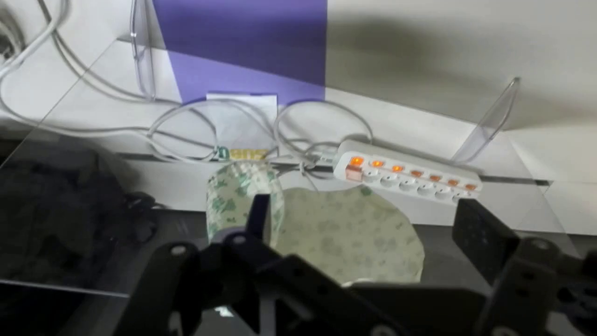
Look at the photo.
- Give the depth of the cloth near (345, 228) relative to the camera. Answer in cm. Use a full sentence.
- The camera is separated from the cloth near (345, 228) by 38.5cm.
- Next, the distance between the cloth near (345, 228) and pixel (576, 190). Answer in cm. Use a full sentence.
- The cloth near (345, 228) and pixel (576, 190) sit about 67.3cm from each other.
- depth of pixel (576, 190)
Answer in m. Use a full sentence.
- The distance from the camera to pixel (576, 190) is 0.758m.
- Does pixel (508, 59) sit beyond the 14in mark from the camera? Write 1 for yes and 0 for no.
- 1
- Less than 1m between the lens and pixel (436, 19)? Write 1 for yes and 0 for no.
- 1
